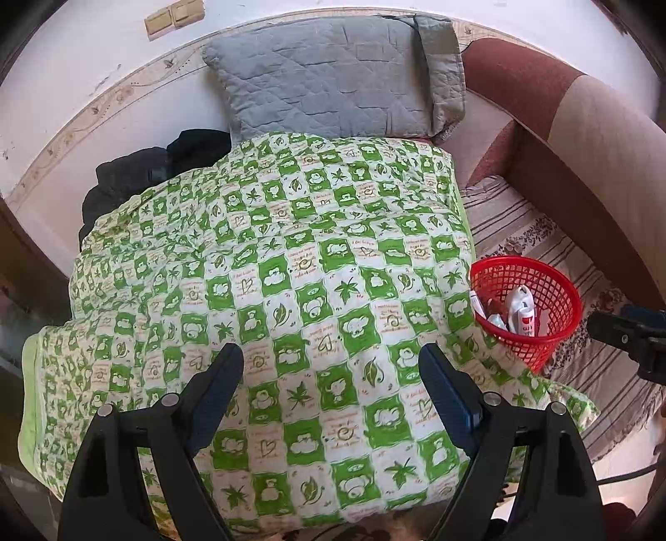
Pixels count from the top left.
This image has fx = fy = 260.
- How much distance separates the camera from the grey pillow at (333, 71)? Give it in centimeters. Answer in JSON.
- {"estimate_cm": 45.2}
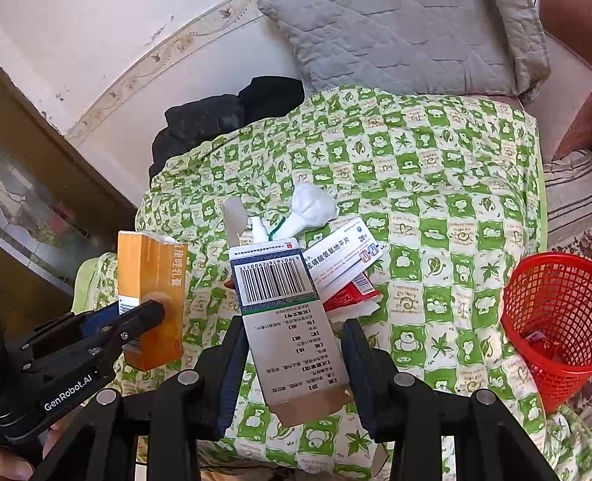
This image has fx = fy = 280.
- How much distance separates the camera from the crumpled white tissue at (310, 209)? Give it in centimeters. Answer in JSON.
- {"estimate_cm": 34.3}
